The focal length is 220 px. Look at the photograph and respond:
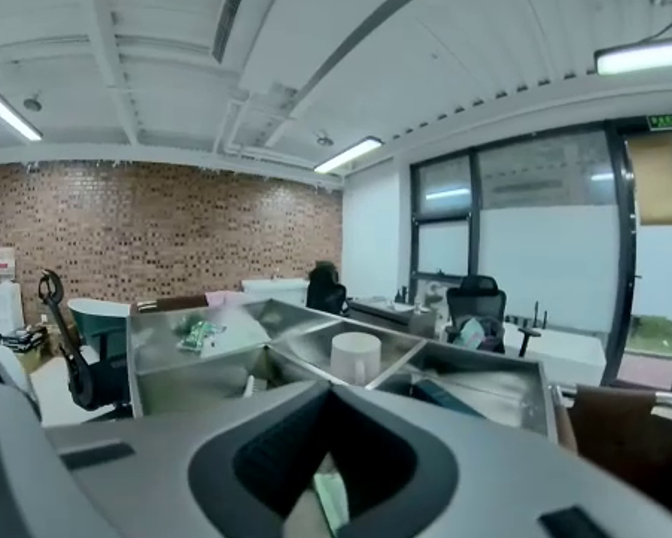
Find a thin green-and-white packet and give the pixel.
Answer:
(330,497)

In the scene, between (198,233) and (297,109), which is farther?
(198,233)

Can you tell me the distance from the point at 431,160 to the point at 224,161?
2.99 m

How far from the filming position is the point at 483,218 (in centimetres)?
241.2

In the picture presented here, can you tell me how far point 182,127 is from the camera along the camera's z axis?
2.37 meters

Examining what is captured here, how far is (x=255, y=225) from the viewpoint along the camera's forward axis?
3.38 m

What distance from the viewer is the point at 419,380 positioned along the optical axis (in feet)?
1.24

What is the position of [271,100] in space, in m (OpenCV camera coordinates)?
(-0.693, -1.853, 2.085)

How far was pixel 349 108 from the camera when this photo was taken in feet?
7.49

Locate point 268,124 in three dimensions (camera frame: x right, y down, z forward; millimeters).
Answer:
(-862, -1884, 2570)

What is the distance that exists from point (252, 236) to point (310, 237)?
3.302ft

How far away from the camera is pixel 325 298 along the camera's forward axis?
206.0 centimetres

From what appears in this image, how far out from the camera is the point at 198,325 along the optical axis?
0.56 m

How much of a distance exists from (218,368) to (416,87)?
270.1 centimetres

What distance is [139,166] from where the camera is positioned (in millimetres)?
2384

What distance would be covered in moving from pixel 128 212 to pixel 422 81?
12.776 feet

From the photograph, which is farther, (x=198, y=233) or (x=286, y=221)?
(x=286, y=221)
